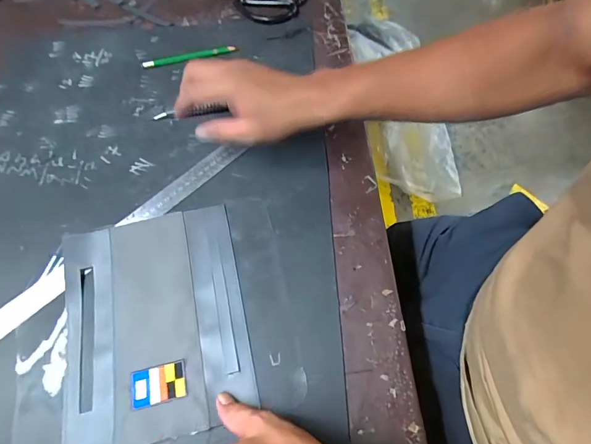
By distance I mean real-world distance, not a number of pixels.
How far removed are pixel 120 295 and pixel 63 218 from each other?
0.430 ft

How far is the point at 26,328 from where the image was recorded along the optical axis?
0.368 meters

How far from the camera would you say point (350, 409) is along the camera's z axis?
0.325 m

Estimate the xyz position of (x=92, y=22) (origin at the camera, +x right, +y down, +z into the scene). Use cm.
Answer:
(-34.0, -33.4, 60.4)

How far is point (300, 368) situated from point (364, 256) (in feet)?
0.433

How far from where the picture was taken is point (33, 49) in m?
0.575

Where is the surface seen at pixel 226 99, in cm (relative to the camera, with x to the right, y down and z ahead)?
(-6.9, -12.3, 36.3)

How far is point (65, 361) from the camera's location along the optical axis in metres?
0.354

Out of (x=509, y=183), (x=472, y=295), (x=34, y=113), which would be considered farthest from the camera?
(x=509, y=183)

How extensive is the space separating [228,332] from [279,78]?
0.250 m

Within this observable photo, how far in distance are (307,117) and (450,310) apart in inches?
10.89

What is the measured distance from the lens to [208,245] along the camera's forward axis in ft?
1.273

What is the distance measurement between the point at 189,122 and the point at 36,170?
20.0 cm

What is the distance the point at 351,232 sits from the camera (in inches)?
15.77

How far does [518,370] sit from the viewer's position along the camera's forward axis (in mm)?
272

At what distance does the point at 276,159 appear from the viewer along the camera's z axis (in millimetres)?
444

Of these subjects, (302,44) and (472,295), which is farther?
(302,44)

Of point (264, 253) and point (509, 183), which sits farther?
point (509, 183)

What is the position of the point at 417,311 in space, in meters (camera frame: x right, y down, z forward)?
(0.176, 0.129, 0.524)

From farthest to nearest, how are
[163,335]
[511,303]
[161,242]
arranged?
[161,242] > [163,335] > [511,303]

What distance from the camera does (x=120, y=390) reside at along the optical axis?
1.105ft

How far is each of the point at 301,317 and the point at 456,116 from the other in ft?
0.859
